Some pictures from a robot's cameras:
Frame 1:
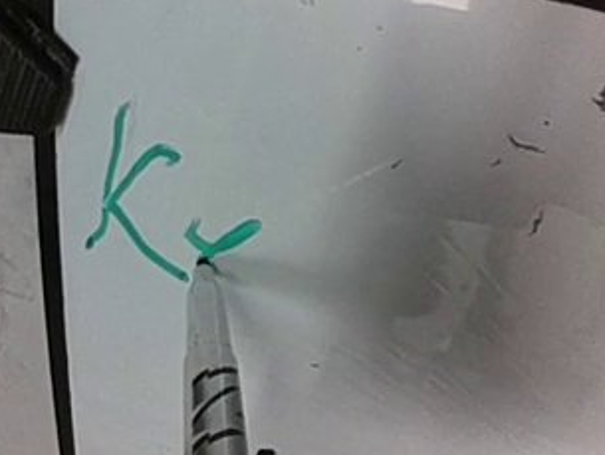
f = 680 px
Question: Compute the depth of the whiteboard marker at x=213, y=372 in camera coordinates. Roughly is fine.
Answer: 12 centimeters

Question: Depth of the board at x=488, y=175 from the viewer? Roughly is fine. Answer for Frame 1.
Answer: 12 centimeters

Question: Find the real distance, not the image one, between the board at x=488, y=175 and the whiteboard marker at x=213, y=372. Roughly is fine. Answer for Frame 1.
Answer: 6 centimeters

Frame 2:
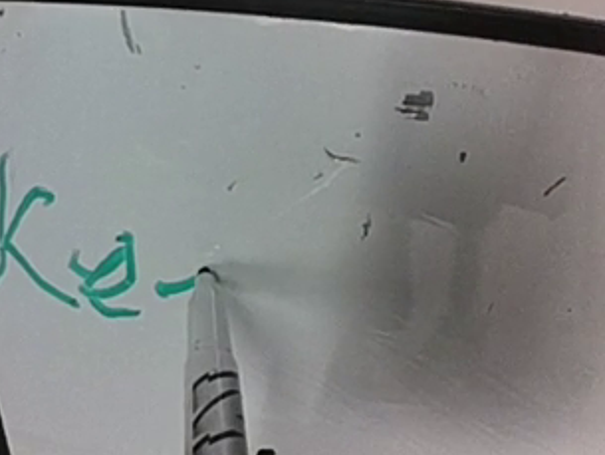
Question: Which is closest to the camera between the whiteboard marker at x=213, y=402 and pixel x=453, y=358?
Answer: the whiteboard marker at x=213, y=402

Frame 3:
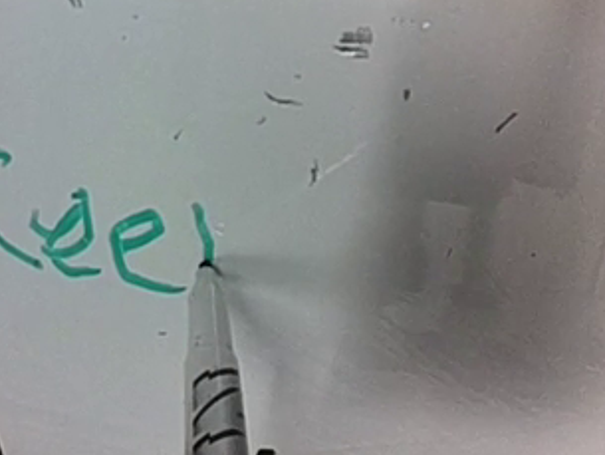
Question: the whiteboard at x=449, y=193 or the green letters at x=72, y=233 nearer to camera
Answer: the whiteboard

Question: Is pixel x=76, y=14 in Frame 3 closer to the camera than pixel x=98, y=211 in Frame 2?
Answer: yep

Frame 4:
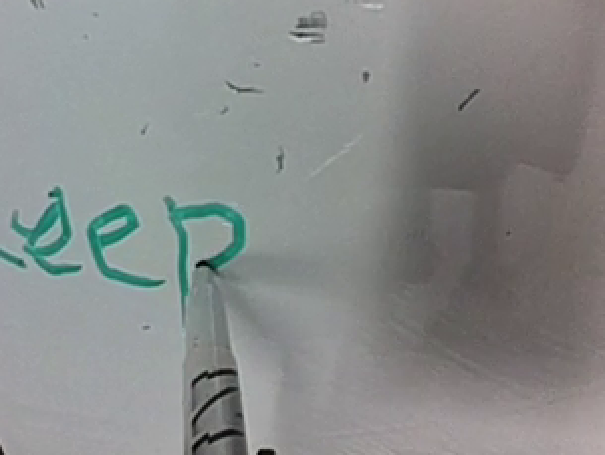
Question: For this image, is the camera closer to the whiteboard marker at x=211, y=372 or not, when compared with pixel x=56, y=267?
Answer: yep

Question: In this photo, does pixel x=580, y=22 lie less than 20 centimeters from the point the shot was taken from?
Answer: yep

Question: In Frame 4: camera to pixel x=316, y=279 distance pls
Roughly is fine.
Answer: 14 centimeters

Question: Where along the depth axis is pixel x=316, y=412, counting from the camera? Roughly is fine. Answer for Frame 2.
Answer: 16 centimeters

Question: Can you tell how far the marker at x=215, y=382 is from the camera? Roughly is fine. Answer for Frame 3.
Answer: 12 centimeters

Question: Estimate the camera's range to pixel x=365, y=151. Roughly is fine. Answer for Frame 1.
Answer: 13 centimeters

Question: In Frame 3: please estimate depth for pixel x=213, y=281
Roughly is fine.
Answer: 15 centimeters

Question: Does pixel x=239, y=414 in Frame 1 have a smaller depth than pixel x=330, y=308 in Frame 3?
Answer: yep

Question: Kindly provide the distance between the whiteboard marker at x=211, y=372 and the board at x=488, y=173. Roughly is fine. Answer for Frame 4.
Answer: 6 centimeters

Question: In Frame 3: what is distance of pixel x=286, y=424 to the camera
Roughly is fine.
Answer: 17 centimeters

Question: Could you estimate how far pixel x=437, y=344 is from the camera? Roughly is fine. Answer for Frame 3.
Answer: 14 centimeters

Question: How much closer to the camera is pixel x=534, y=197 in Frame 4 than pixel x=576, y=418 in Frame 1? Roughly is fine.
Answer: 2 centimeters

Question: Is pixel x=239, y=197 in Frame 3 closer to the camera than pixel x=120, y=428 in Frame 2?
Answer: yep

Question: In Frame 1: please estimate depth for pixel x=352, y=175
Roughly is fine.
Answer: 13 centimeters

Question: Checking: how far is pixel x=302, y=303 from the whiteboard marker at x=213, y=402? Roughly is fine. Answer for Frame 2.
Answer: 4 centimeters

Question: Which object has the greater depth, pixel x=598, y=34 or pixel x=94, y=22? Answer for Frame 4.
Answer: pixel x=94, y=22

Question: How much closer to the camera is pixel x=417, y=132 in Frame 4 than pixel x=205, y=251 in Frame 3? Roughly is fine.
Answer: 3 centimeters

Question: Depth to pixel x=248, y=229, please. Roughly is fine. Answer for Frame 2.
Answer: 14 centimeters

